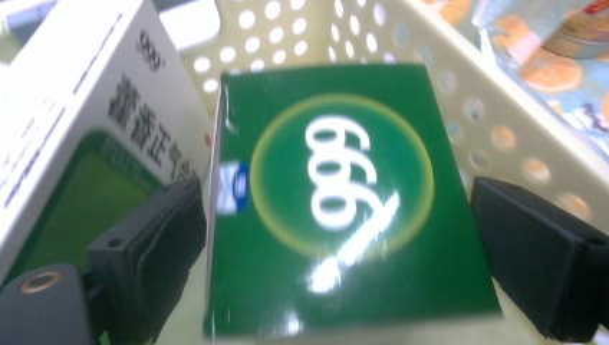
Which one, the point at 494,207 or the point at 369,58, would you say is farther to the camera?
the point at 369,58

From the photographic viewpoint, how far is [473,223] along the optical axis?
80mm

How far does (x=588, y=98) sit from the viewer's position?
0.647 ft

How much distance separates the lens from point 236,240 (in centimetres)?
7.6

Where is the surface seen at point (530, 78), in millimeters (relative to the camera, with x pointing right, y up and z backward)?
(150, 63, -206)

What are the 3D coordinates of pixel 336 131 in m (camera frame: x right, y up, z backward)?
(0.009, 0.012, -0.087)

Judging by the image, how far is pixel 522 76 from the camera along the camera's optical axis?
0.675ft

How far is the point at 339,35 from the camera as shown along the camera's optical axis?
0.173 metres

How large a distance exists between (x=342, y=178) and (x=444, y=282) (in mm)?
35

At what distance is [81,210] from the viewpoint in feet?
0.300

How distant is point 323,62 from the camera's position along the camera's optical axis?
20.0cm

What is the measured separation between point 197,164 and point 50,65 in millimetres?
75

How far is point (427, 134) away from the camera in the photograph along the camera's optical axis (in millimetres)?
88

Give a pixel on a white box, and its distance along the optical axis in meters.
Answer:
(88, 108), 0.088 meters

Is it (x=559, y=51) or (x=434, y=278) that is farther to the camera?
(x=559, y=51)

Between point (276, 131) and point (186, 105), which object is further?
point (186, 105)

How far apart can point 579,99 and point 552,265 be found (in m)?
0.192

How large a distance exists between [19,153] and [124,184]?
0.106 ft

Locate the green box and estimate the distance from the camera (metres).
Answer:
[338,194], 0.080 metres
